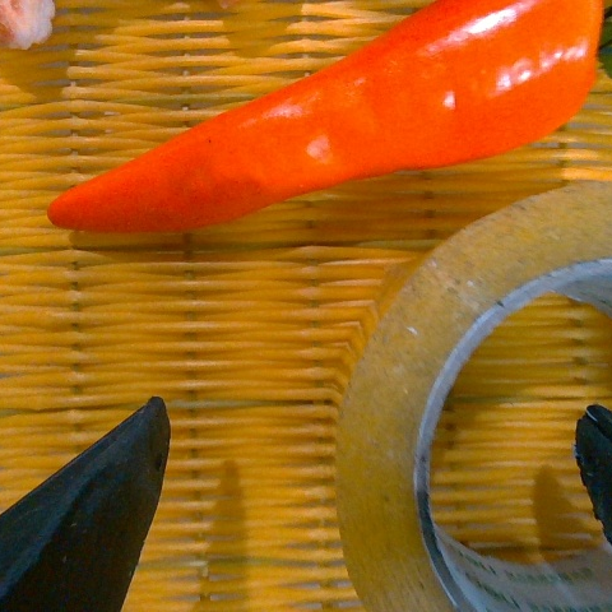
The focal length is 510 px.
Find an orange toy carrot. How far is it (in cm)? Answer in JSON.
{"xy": [471, 79], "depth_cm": 11.1}
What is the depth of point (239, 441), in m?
0.141
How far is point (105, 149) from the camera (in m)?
0.146
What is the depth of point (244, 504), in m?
0.140
